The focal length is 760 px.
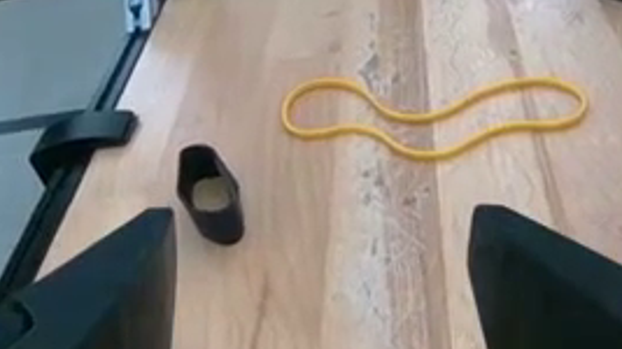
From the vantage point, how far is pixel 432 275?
297 mm

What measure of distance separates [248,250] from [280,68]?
0.142 meters

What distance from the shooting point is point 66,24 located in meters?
2.617

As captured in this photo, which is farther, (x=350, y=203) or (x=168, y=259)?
(x=350, y=203)

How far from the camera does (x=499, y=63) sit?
39.1cm

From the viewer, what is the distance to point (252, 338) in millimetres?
293

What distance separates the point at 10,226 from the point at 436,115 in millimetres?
1599

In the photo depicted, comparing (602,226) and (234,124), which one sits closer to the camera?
(602,226)

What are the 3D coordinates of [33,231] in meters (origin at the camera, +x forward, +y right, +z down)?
(0.373, -0.140, 0.029)

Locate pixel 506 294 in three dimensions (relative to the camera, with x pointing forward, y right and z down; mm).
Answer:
(97, 24, 15)

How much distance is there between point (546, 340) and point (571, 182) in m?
0.244

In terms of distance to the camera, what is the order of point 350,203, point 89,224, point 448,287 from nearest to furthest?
point 448,287, point 350,203, point 89,224

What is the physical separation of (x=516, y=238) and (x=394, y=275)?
0.208 meters

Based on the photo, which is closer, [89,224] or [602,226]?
[602,226]

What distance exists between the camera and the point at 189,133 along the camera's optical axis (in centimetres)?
40.9

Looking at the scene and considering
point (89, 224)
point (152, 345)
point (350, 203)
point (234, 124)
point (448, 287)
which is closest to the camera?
point (152, 345)

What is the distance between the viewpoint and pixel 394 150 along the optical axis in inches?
14.07

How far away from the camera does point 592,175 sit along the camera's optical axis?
0.317 metres

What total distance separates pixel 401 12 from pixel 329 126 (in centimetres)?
11.0

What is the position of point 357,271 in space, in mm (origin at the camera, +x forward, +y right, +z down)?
(308, 18, 38)

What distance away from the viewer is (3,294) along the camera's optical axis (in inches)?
13.57

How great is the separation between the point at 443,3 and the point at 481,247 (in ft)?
1.198

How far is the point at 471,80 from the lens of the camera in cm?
38.6
